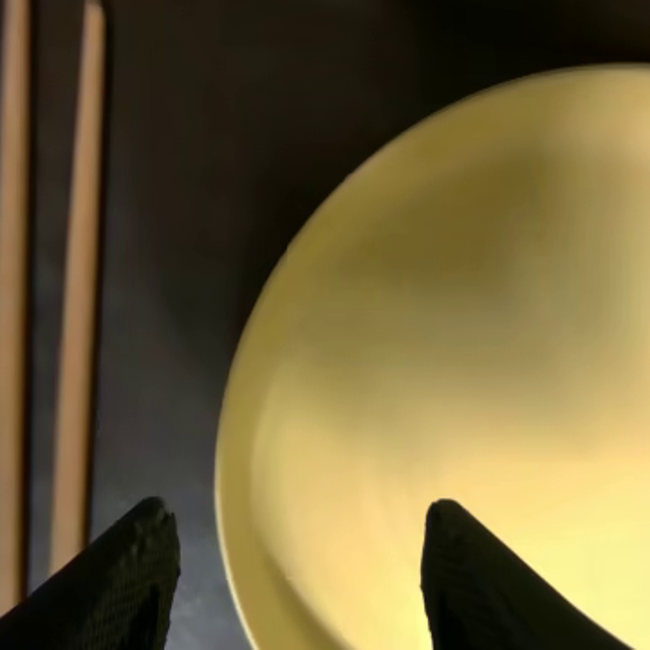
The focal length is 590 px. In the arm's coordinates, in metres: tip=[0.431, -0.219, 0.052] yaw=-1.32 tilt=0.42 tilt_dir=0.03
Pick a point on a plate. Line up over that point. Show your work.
Plate: at (558, 362)
Where the gripper would land: (267, 447)
Error right in the image: about 0.077 m
Error up in the image: about 0.023 m
Image right, in the arm's axes = (cos(yaw), sin(yaw)) = (cos(-1.32), sin(-1.32)) = (0.248, -0.969)
Image up, in the arm's axes = (-sin(yaw), cos(yaw)) = (0.969, 0.248)
Move = error right * image right + error up * image up = 0.077 * (0.248, -0.969) + 0.023 * (0.969, 0.248) = (0.041, -0.069) m
New position = tip + move = (0.431, -0.219) + (0.041, -0.069) = (0.472, -0.288) m
Distance to move = sqrt(0.041^2 + (-0.069)^2) = 0.080 m
Lined up before moving (within 0.02 m)? 0.080 >= 0.02, so no
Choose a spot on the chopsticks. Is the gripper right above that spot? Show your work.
Chopsticks: at (80, 289)
Where the gripper would land: (267, 447)
Error right in the image: about -0.045 m
Error up in the image: about 0.041 m
Image right, in the arm's axes = (cos(yaw), sin(yaw)) = (cos(-1.32), sin(-1.32)) = (0.248, -0.969)
Image up, in the arm's axes = (-sin(yaw), cos(yaw)) = (0.969, 0.248)
Move = error right * image right + error up * image up = -0.045 * (0.248, -0.969) + 0.041 * (0.969, 0.248) = (0.029, 0.054) m
New position = tip + move = (0.431, -0.219) + (0.029, 0.054) = (0.460, -0.165) m
Distance to move = sqrt(0.029^2 + 0.054^2) = 0.061 m
Lined up (within 0.02 m)? 0.061 >= 0.02, so no
